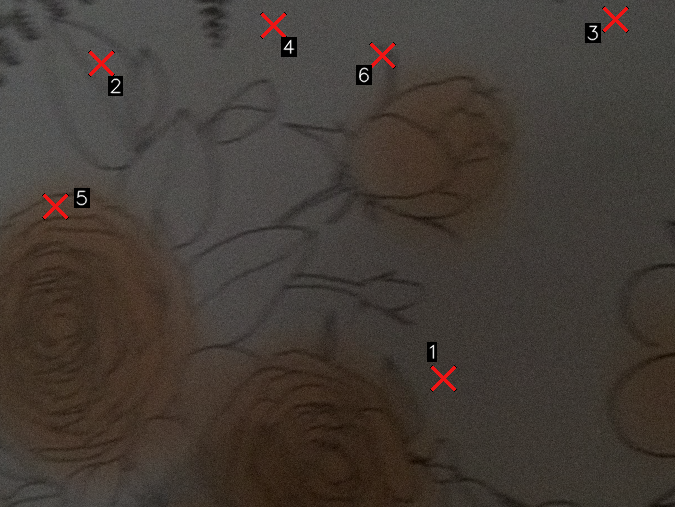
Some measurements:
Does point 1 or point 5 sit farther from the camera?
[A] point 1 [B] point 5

B

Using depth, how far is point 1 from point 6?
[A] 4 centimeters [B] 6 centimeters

A

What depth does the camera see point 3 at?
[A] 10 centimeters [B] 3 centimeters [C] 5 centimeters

A

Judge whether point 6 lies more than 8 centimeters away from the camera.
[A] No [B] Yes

B

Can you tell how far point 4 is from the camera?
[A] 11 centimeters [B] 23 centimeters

A

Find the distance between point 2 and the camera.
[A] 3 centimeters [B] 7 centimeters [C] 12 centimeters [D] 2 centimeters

C

